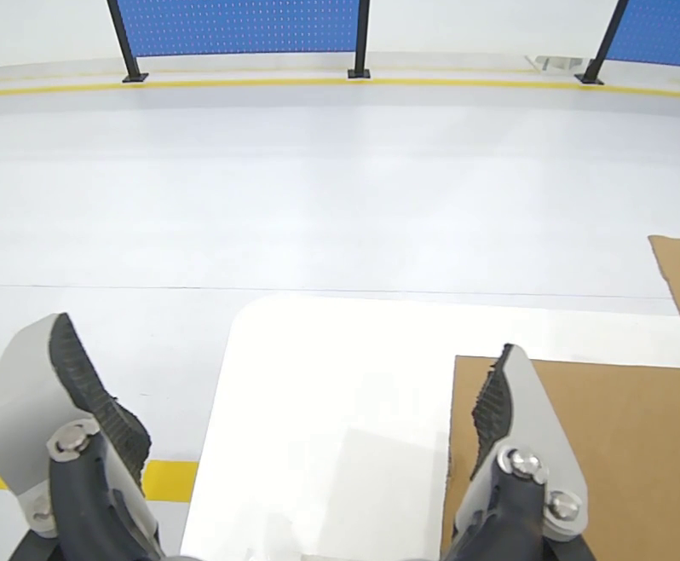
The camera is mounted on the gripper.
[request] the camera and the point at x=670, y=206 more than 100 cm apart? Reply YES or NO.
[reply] YES
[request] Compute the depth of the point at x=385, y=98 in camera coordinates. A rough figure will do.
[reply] Depth: 244 cm.
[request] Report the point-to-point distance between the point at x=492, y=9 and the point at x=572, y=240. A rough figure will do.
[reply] Just about 163 cm.
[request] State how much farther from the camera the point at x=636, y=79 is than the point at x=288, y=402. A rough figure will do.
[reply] About 242 cm.
